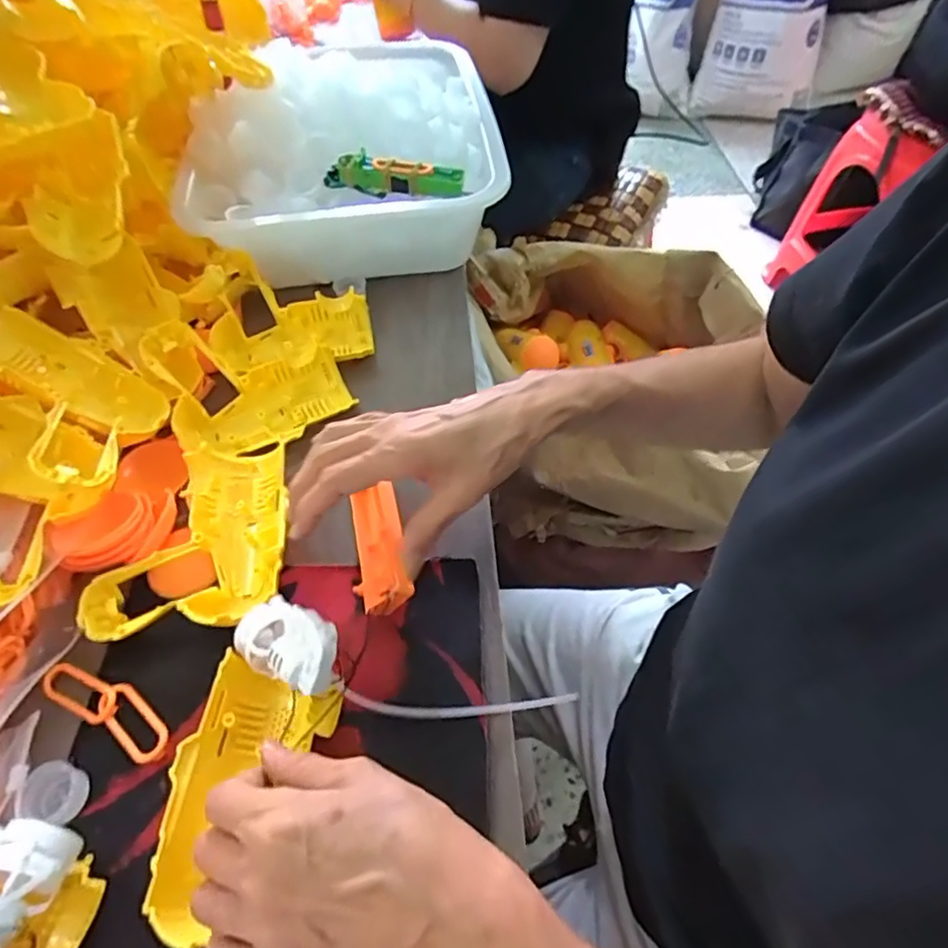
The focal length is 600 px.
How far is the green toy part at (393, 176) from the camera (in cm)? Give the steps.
Endpoints: (331, 166), (463, 192)
Actual size ~ 12.3 cm
Size in pixels = sqrt((463 - 331)**2 + (192 - 166)**2) = 135 px
Depth = focal length * actual size / size in pixels = 600 * 12.3 / 135 = 54.7 cm
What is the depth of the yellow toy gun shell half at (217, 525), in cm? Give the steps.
Endpoints: (82, 593), (276, 592)
Actual size ~ 13.1 cm
Size in pixels = sqrt((276 - 82)**2 + (593 - 592)**2) = 194 px
Depth = focal length * actual size / size in pixels = 600 * 13.1 / 194 = 40.5 cm
